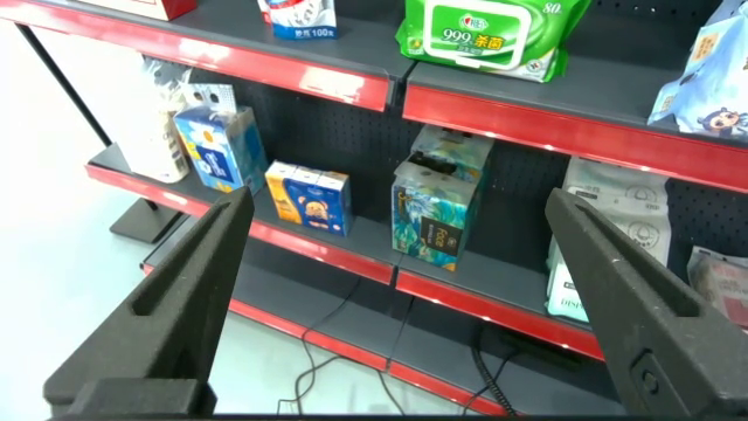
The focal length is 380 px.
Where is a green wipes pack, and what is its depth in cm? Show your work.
Pixel: (497, 36)
Edges: (397, 40), (563, 40)
Apparent span = 563 - 397 = 166 px
True span ≈ 19.2 cm
Depth = focal length × true span / apparent span = 380 × 19.2 / 166 = 44.0 cm
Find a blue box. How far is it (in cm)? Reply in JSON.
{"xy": [219, 135], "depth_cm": 72.6}
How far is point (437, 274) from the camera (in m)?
0.722
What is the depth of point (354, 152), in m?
0.943
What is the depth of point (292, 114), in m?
0.930
